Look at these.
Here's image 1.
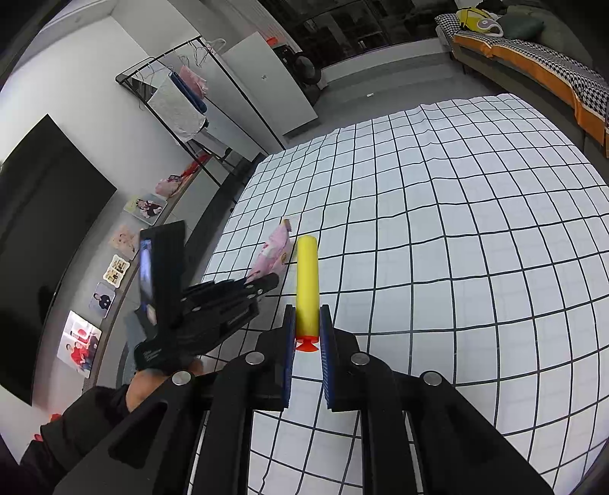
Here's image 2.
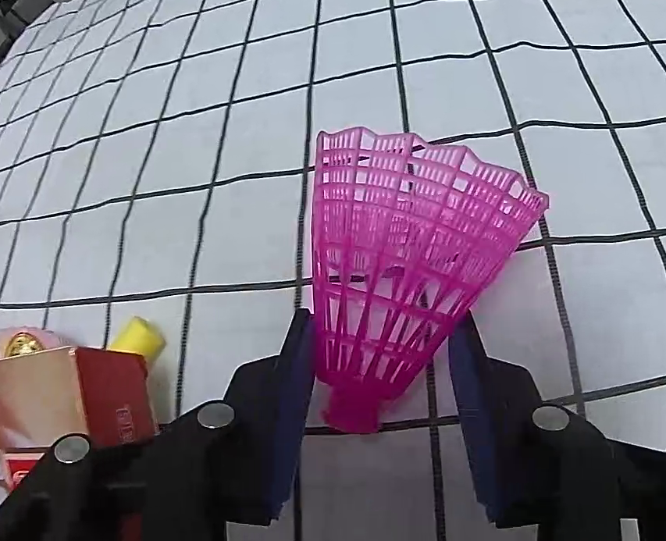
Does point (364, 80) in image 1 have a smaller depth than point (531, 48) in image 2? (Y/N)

N

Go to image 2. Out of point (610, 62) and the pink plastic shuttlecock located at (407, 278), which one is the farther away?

point (610, 62)

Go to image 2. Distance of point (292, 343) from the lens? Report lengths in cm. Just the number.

10.5

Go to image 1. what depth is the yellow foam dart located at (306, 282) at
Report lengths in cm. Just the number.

13.1

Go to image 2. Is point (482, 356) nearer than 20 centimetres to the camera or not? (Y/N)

Y

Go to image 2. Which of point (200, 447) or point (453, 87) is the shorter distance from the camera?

point (200, 447)

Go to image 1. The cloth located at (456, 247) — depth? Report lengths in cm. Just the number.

19.7

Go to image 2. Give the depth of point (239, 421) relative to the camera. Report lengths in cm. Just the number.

8.2

